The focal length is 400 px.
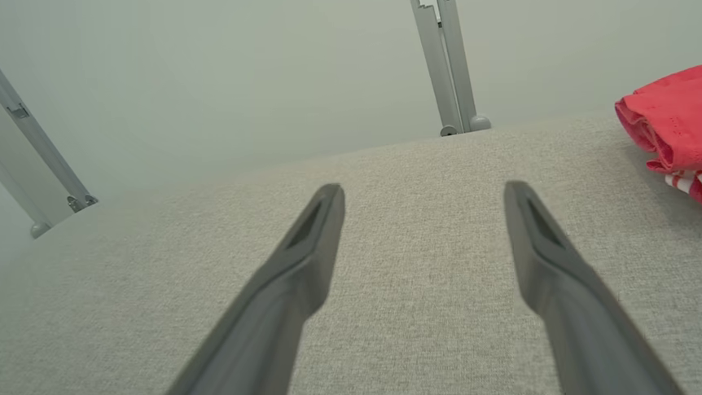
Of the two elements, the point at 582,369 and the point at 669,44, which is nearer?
the point at 582,369

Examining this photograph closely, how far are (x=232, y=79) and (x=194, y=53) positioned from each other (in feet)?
0.287

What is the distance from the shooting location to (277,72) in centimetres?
80.9

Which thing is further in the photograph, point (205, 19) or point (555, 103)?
point (205, 19)

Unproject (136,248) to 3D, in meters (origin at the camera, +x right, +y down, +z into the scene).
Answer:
(-0.222, 0.052, 0.457)

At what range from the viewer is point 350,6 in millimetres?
697

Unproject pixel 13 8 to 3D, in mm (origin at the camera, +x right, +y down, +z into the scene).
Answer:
(-702, -394, 878)

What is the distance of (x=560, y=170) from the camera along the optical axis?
1.034 ft

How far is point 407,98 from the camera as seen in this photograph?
0.768 m

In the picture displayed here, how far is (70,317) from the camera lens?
1.287 feet

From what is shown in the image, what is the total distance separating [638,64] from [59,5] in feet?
3.682

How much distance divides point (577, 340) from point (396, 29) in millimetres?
714

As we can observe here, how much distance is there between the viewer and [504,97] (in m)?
0.719

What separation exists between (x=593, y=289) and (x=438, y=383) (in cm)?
16.2

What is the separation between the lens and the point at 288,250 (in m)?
0.091

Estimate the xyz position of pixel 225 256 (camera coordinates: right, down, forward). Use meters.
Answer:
(-0.110, 0.052, 0.381)

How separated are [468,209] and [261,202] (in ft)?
0.763

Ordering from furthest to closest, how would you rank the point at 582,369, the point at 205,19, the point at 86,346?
the point at 205,19
the point at 86,346
the point at 582,369

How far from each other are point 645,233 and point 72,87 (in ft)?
3.672

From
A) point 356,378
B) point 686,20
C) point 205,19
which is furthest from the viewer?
point 205,19

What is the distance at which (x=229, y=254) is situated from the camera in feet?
1.246

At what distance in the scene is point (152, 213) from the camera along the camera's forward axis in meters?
0.530

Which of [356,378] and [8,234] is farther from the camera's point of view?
[8,234]
